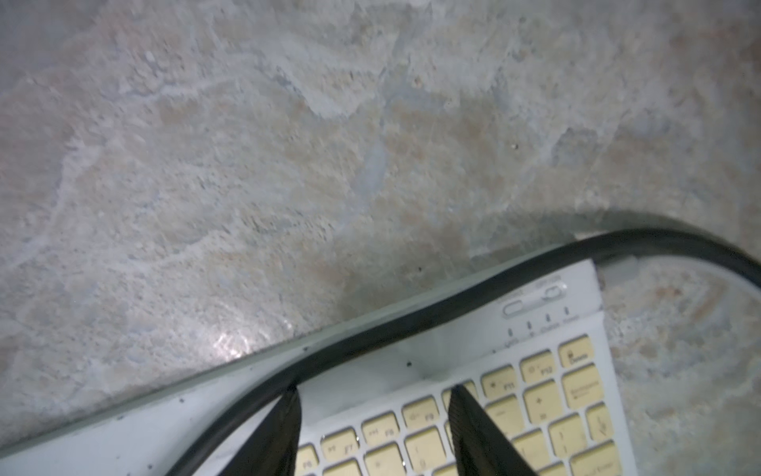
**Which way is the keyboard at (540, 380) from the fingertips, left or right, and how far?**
0.072 m to the right.

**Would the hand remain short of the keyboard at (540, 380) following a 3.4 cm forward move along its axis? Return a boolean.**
False

